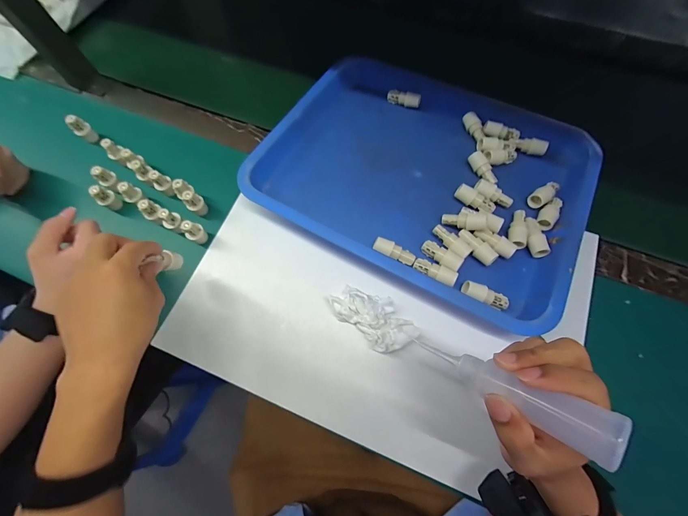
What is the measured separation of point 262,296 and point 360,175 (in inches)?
8.96

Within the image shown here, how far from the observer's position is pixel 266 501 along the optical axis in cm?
43.8

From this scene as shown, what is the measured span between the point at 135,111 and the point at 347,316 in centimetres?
50.0

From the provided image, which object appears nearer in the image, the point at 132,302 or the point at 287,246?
the point at 132,302

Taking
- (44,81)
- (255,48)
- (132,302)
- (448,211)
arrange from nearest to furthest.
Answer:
1. (132,302)
2. (448,211)
3. (44,81)
4. (255,48)

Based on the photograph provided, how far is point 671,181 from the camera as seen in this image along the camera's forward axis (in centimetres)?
54.9

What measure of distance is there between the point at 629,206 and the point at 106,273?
38.81 inches

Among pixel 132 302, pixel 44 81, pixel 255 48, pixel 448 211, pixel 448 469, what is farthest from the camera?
pixel 255 48

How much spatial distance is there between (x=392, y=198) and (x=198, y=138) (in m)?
0.33

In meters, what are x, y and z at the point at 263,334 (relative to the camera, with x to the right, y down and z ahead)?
(-0.105, 0.099, 0.383)

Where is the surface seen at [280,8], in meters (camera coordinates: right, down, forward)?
(-0.133, -0.523, 0.612)

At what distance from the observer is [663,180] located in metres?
0.57

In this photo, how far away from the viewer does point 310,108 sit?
1.498ft

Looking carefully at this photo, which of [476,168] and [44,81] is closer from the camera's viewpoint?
[476,168]

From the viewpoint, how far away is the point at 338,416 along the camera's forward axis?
0.34 metres

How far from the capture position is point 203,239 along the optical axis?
1.349ft

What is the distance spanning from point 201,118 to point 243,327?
0.36 m

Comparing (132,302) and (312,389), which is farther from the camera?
(312,389)

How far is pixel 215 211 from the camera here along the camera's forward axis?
44.1cm

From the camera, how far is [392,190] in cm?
43.6

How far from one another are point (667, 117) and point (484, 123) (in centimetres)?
38.3

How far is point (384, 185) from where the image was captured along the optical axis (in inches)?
17.27

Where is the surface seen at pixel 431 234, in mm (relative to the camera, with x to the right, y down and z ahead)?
(116, -31, 392)
